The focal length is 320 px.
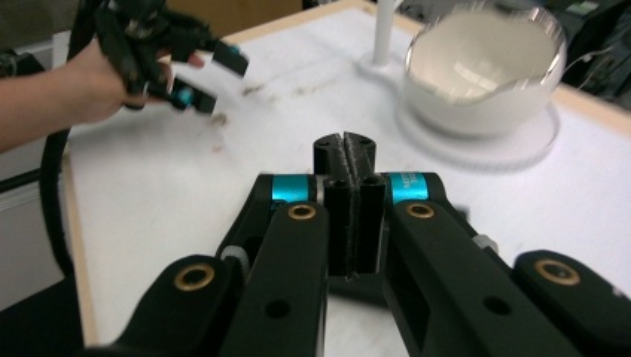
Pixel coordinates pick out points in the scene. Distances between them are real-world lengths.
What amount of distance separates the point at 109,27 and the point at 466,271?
1.088 feet

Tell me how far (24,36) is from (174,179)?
2573 millimetres

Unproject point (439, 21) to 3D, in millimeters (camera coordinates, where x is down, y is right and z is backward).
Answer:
(-158, 126, -325)

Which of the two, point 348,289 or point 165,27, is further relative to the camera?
point 165,27

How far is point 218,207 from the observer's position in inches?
12.02

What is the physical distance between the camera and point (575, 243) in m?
0.256

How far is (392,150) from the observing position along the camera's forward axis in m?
0.341

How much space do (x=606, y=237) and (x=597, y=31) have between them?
1.459m

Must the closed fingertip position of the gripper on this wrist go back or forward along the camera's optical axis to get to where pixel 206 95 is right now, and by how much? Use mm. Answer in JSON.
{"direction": "forward", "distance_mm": 177}

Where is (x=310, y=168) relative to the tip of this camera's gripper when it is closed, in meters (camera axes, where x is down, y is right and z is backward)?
(-0.016, -0.014, -0.219)

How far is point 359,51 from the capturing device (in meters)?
0.495

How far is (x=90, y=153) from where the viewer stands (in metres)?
0.375

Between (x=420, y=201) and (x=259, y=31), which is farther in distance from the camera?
(x=259, y=31)

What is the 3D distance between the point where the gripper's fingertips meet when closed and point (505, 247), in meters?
0.210

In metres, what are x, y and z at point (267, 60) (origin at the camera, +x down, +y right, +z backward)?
(-0.181, -0.073, -0.495)

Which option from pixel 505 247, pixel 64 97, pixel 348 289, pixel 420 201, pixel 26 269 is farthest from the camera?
pixel 26 269

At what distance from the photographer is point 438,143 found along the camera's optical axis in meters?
0.326

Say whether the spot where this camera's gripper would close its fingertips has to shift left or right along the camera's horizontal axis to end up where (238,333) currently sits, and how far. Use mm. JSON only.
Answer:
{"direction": "left", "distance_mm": 20}

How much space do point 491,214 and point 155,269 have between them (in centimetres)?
28.9

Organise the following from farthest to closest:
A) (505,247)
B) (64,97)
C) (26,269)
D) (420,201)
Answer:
(26,269) > (64,97) > (505,247) > (420,201)

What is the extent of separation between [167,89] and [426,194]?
0.265m

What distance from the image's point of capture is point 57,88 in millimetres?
294

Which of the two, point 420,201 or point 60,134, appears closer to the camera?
point 420,201

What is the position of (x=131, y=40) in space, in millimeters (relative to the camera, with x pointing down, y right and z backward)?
(-122, -163, -286)

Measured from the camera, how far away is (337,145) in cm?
11.8

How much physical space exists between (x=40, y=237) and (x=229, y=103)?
1152 mm

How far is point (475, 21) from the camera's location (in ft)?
1.022
